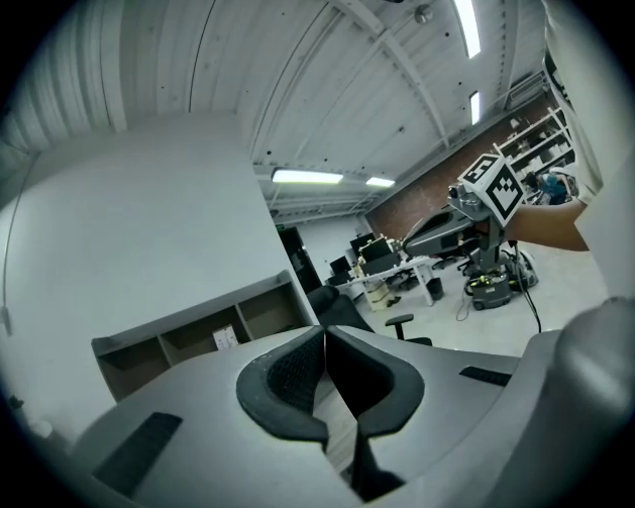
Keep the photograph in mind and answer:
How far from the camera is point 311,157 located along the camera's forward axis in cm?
217.4

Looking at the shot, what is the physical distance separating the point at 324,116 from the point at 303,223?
9.649 feet

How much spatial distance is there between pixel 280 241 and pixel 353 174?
307.8 centimetres

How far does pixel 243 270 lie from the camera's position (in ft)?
2.36

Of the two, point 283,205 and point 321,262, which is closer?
point 283,205

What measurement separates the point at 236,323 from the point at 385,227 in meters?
5.62

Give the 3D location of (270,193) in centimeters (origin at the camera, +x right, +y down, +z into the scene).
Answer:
(-85.6, -109.3, 257.7)

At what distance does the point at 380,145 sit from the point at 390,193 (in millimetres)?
2485

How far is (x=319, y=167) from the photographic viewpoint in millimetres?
2499

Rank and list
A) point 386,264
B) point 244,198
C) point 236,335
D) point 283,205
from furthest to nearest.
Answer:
point 283,205
point 386,264
point 244,198
point 236,335

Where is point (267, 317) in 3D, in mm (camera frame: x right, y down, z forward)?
(-244, 309, 690)

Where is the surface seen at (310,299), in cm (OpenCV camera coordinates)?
(-5.7, 36.8, 120.5)

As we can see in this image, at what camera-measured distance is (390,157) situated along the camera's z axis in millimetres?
2994

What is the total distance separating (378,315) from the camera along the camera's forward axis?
2.78m

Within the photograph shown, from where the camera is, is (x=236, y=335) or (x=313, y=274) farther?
(x=313, y=274)

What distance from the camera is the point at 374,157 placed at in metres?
2.80

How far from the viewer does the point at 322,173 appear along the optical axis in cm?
198.1

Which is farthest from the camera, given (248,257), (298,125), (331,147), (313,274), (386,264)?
(313,274)

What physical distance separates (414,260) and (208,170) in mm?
2669

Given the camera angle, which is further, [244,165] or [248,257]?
[244,165]

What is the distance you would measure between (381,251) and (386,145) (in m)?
2.18

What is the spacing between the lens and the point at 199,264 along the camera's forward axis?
0.61 meters

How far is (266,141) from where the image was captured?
156.8cm
